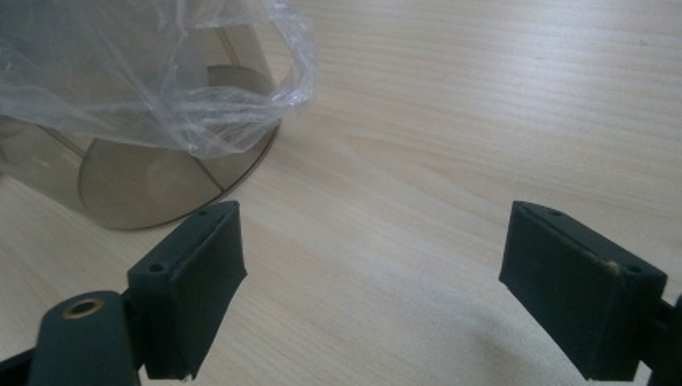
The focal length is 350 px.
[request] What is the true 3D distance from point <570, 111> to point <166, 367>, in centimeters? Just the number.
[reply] 19.8
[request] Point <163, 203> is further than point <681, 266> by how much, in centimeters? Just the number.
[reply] 6.4
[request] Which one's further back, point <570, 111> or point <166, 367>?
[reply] point <570, 111>
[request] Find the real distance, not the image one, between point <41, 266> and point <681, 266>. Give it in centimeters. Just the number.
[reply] 29.9
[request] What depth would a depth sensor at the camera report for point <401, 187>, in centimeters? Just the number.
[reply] 17.1
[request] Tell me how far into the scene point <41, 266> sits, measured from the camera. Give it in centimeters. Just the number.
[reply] 19.4
